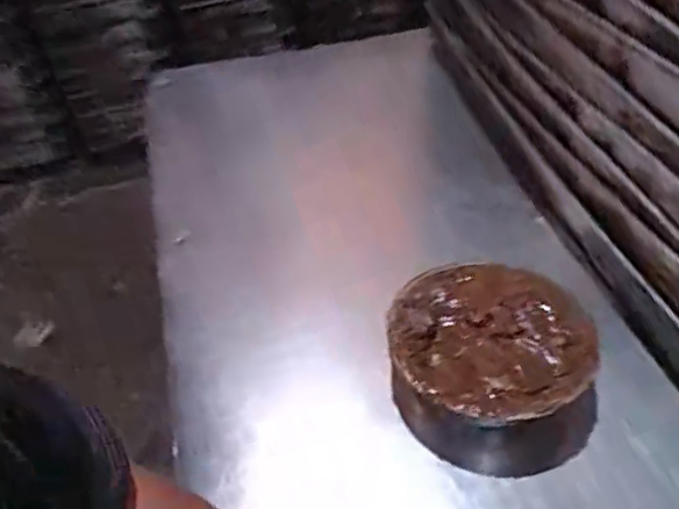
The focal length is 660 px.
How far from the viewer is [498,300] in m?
0.606

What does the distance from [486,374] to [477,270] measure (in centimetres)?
12.2

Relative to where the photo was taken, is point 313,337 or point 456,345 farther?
point 313,337

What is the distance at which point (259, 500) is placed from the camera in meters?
0.558

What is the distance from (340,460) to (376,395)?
0.221 feet

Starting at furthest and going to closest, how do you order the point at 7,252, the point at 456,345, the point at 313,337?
1. the point at 313,337
2. the point at 456,345
3. the point at 7,252

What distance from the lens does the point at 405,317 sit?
1.945ft

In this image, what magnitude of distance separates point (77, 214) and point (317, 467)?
0.954ft

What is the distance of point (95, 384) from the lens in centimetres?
59.9

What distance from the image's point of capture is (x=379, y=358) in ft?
2.034

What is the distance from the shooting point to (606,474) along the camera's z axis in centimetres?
54.6

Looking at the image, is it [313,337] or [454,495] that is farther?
[313,337]

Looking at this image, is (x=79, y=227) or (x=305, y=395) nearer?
(x=79, y=227)

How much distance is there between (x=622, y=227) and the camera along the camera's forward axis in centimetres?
63.4

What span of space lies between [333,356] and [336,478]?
0.376ft

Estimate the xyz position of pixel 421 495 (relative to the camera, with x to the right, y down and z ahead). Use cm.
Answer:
(6.8, 20.1, 55.0)

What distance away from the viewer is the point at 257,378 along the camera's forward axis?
62.6cm

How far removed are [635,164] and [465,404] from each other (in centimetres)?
26.8

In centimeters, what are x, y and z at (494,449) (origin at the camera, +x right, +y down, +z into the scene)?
(13.7, 17.2, 58.2)

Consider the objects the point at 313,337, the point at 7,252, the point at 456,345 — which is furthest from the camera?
the point at 313,337

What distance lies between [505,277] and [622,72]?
0.213 meters

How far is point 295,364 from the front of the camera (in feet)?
2.068

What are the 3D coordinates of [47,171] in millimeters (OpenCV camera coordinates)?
(-217, -62, 489)
